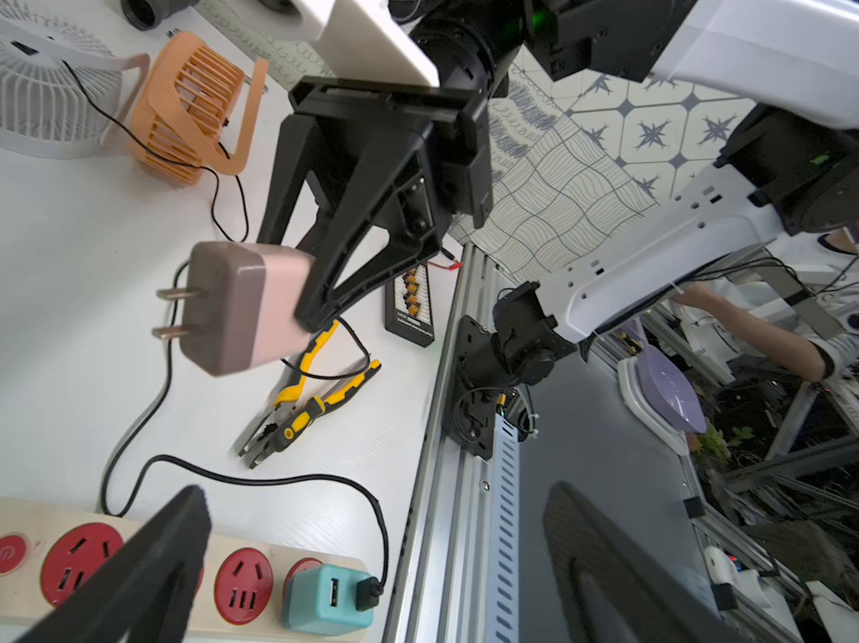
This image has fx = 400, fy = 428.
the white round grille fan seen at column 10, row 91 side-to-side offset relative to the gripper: 30.0 centimeters left.
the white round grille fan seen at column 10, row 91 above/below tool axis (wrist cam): 7.3 centimeters up.
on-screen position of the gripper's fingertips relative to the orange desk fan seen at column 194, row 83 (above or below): Below.
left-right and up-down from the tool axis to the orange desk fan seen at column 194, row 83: 16.8 centimeters left and 7.6 centimeters up.
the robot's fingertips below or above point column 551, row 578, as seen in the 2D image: Above.
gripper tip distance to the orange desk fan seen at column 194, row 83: 38.7 centimeters.
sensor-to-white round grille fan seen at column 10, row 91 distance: 32.4 centimeters.
